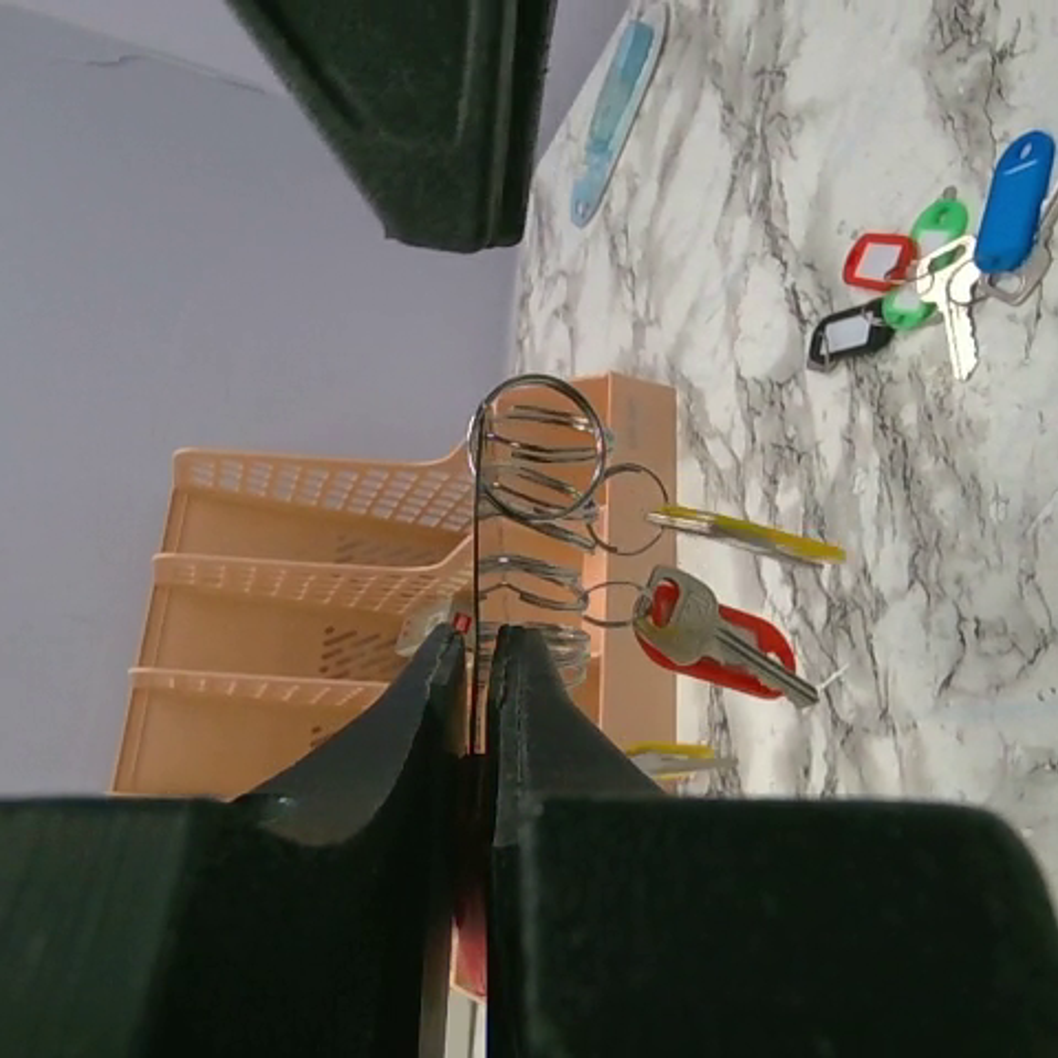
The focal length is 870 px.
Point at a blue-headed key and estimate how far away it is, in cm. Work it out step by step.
Location: (1017, 192)
Opposite edges: (998, 271), (1032, 134)
Apparent span = √((1032 − 998)² + (271 − 134)²) = 141 px
True span ≈ 4.7 cm
Distance = focal length × true span ÷ apparent span = 870 × 4.7 ÷ 141 = 29.0 cm
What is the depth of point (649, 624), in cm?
20.2
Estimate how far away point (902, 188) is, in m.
0.35
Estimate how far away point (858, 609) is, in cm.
33.0
